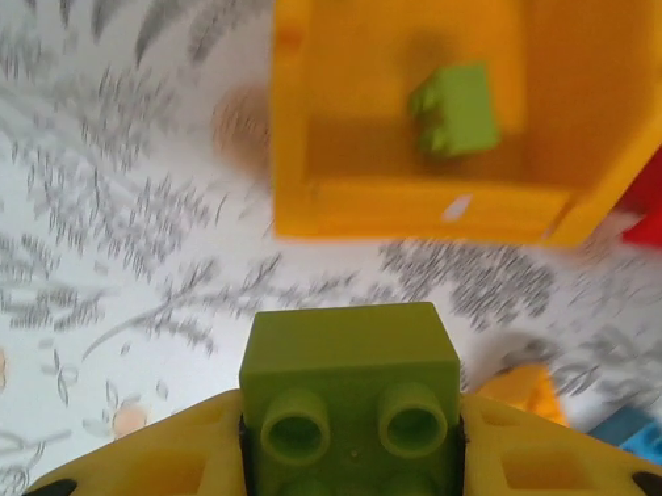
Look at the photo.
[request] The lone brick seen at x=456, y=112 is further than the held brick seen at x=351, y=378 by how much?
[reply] It's 0.109 m deeper.
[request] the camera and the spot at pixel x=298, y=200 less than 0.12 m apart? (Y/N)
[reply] N
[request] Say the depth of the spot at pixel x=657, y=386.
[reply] Its depth is about 0.237 m.
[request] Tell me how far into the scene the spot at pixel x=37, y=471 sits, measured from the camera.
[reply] 0.206 m.
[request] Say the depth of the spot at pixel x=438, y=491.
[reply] The spot at pixel x=438, y=491 sits about 0.081 m away.
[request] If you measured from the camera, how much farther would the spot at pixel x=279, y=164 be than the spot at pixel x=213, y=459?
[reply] The spot at pixel x=279, y=164 sits 0.089 m further back.
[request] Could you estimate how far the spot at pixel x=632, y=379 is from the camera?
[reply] It's 0.235 m away.
